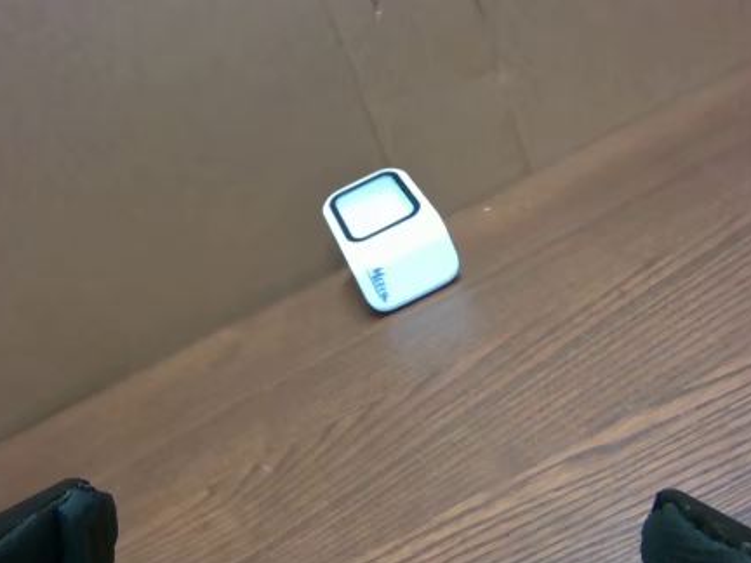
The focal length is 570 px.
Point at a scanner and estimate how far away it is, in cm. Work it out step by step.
Location: (392, 242)
Edges: (344, 262), (439, 214)
Size in pixels = √((439 - 344)² + (262 - 214)²) = 106 px
Actual size ≈ 9.0 cm
Depth = focal length × actual size / size in pixels = 570 × 9.0 / 106 = 48.4 cm
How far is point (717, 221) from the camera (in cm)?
40.8
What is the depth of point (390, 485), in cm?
32.9
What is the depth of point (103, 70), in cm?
51.2
